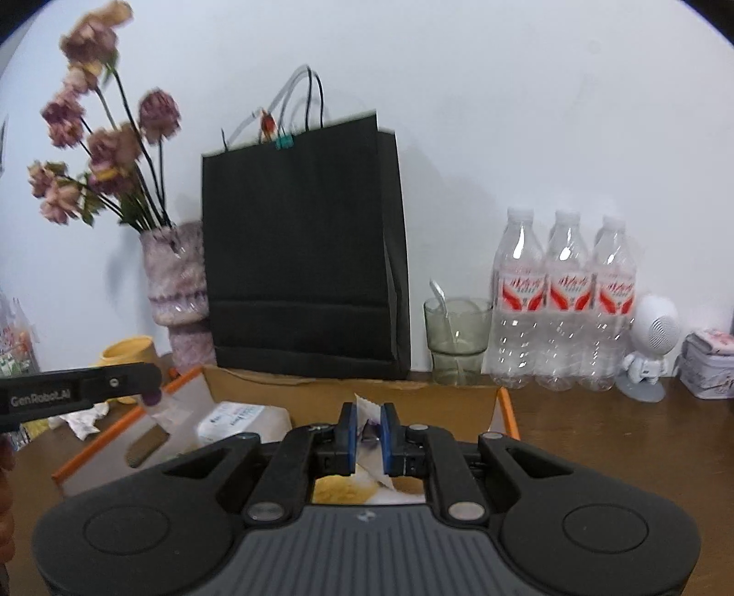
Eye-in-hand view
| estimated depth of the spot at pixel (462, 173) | 38.9 centimeters |
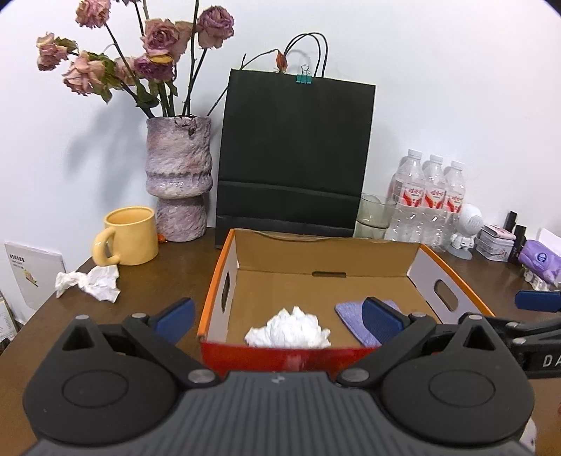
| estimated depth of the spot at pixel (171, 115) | 38.8 centimeters |
